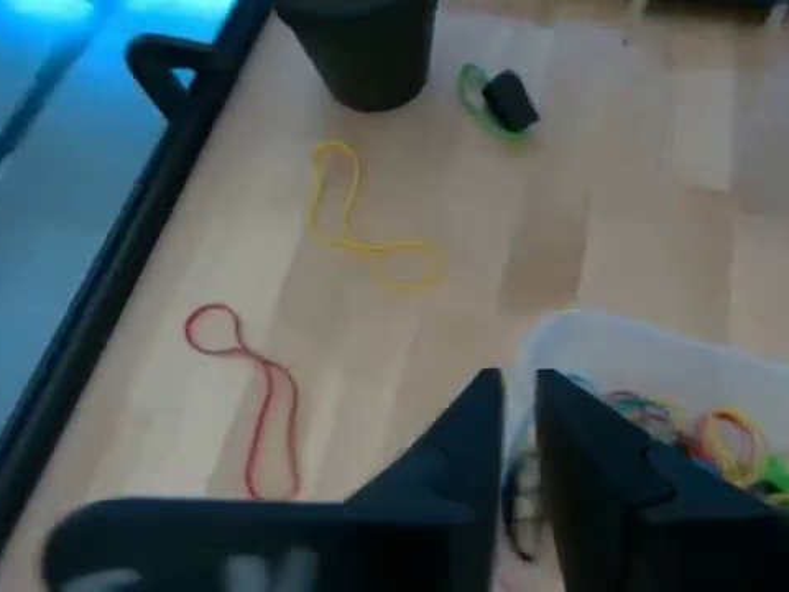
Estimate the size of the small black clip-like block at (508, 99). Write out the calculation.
Real size: about 4.1 cm
Edges: (493, 77), (526, 127)
Size in pixels = sqrt((526 - 493)^2 + (127 - 77)^2) = 60 px
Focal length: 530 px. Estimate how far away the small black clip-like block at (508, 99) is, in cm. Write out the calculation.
Distance = focal length * real size / size in pixels = 530 * 4.1 / 60 = 36.2 cm
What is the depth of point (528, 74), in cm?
40.5
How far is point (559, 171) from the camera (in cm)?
36.9
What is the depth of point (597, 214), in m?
0.35
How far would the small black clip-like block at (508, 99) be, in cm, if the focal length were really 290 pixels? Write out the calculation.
Distance = focal length * real size / size in pixels = 290 * 4.1 / 60 = 19.8 cm
